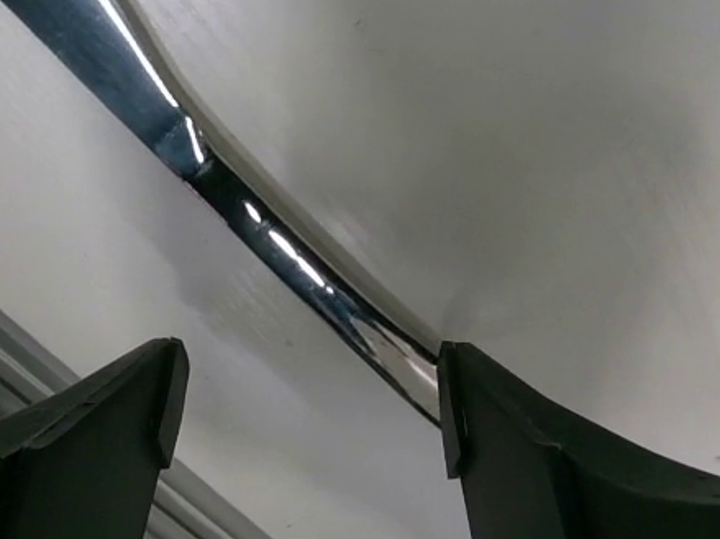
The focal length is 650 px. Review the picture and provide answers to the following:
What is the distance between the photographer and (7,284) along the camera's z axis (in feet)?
0.52

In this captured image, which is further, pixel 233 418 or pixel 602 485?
pixel 233 418

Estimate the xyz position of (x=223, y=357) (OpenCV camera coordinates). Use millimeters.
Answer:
(-36, 23, 166)

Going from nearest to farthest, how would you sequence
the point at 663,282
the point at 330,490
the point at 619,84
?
the point at 619,84, the point at 663,282, the point at 330,490

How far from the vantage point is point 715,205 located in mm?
128

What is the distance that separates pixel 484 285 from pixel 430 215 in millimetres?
22

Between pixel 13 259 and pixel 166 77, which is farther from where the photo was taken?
pixel 13 259

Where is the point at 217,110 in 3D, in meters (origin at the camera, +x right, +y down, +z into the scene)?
(-0.028, -0.031, 0.126)

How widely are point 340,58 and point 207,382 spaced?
0.315 ft

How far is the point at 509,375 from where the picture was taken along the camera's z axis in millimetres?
119

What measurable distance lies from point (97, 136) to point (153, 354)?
47mm

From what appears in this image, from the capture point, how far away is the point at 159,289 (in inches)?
6.09

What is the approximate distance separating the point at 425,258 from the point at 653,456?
6.8cm

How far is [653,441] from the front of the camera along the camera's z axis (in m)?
0.17

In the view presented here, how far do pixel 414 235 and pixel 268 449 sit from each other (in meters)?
0.09

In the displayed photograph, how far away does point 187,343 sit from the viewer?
164 millimetres

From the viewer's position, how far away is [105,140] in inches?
5.20

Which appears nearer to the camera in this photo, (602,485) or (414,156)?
(602,485)

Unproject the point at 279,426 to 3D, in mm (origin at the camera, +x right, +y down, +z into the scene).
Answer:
(-23, 44, 180)

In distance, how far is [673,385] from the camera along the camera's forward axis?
15.6cm

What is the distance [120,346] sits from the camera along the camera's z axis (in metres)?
0.17

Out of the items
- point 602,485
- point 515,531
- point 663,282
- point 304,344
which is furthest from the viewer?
point 304,344

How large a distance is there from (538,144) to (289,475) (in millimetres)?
123
